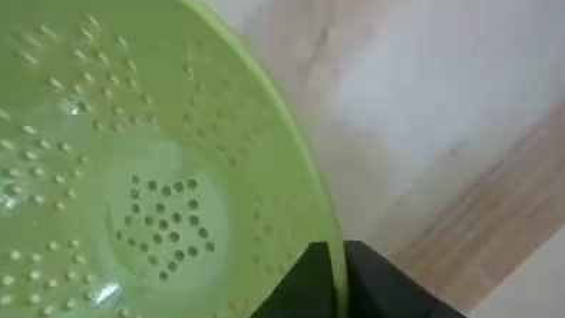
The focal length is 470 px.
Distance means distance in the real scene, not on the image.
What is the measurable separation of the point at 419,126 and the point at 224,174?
0.07 metres

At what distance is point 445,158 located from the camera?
152 mm

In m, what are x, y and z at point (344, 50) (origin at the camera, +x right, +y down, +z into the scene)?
(0.022, -0.037, 0.162)

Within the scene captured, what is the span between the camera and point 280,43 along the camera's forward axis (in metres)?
0.17

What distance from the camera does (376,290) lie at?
0.08 metres

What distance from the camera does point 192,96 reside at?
130 mm

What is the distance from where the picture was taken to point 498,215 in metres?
0.15

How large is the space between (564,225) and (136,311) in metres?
0.14

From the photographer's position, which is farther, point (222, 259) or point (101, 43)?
point (222, 259)

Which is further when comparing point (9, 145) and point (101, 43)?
point (9, 145)

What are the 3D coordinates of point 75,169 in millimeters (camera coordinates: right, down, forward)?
(-67, 4, 154)

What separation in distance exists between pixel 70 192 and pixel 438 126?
123 millimetres

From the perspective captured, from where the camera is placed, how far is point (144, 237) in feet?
0.51

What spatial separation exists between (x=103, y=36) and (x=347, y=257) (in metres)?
0.08

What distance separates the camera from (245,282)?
5.64 inches

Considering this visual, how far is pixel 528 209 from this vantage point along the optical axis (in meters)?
0.14

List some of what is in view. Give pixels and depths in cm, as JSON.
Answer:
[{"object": "light green colander", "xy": [83, 165], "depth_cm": 15.4}]
